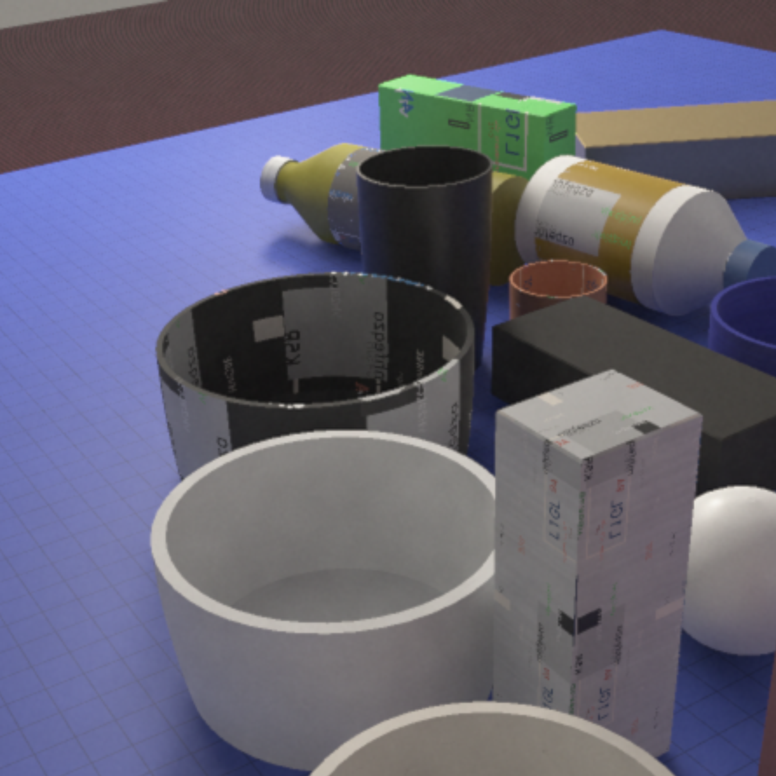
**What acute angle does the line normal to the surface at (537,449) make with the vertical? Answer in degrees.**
89°

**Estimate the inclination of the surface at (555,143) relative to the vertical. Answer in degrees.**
0°

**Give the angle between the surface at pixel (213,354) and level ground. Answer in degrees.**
88°

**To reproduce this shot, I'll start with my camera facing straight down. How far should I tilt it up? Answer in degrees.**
63°

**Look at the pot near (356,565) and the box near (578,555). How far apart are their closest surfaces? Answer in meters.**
0.004 m

